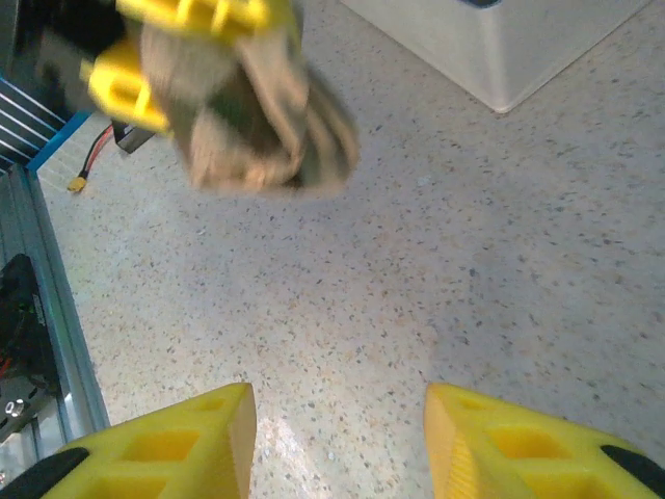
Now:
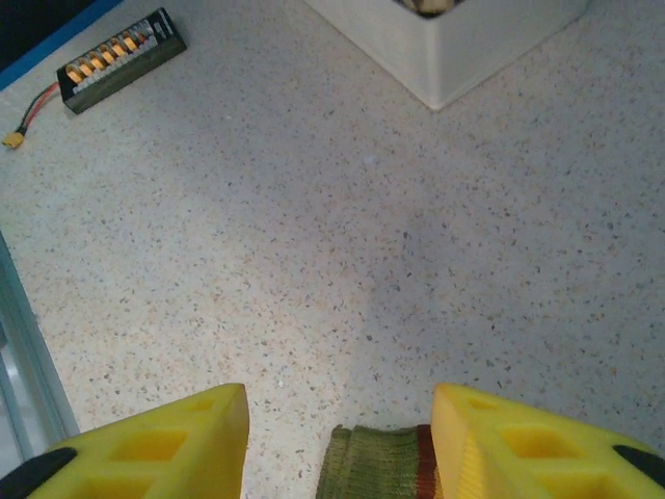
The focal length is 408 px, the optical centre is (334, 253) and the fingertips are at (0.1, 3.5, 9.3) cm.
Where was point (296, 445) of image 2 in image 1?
out of view
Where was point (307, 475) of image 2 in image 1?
out of view
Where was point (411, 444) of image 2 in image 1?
out of view
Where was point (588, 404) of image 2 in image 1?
out of view
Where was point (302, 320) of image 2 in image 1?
[353, 379]
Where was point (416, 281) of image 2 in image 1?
[488, 332]
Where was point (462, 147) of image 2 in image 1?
[540, 156]
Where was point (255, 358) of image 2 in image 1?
[302, 422]
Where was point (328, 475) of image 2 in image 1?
out of view
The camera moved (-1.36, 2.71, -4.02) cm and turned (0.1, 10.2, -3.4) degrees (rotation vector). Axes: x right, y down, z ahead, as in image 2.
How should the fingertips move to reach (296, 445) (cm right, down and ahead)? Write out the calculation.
Same point in image 1: out of view, so can't triangulate
Estimated depth ≈ 23.7 cm
Right of the camera = (x − centre x) × depth ÷ focal length = (296 − 334) × 23.7 ÷ 408 = -2.2 cm
Down from the camera = (y − centre y) × depth ÷ focal length = (445 − 253) × 23.7 ÷ 408 = 11.2 cm
From the fingertips = (right, down, depth) − fingertips = (-2.2, 11.2, 23.7) − (0.1, 3.5, 9.3) = (-2.3, 7.7, 14.4) cm
Between the fingers? no
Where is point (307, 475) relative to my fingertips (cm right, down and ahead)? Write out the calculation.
Same point in image 1: out of view, so can't triangulate
Estimated depth ≈ 22.8 cm
Right of the camera = (x − centre x) × depth ÷ focal length = (307 − 334) × 22.8 ÷ 408 = -1.5 cm
Down from the camera = (y − centre y) × depth ÷ focal length = (475 − 253) × 22.8 ÷ 408 = 12.4 cm
From the fingertips = (right, down, depth) − fingertips = (-1.5, 12.4, 22.8) − (0.1, 3.5, 9.3) = (-1.6, 8.9, 13.5) cm
Between the fingers? no
